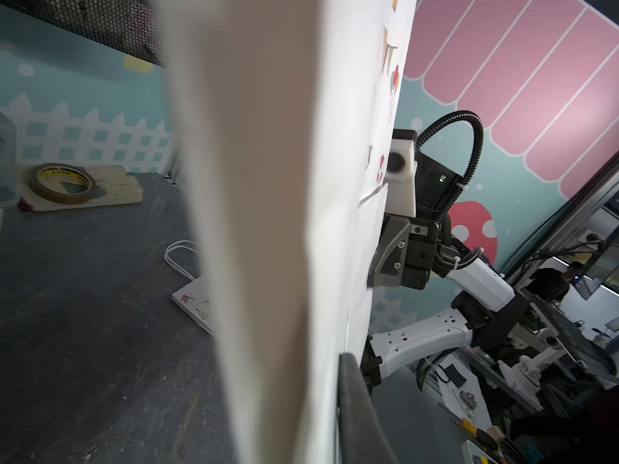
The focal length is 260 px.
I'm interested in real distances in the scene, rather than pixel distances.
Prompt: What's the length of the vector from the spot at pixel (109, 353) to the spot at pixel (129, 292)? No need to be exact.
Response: 115 millimetres

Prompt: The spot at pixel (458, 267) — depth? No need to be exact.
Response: 408 millimetres

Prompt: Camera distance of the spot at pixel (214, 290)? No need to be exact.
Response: 64 millimetres

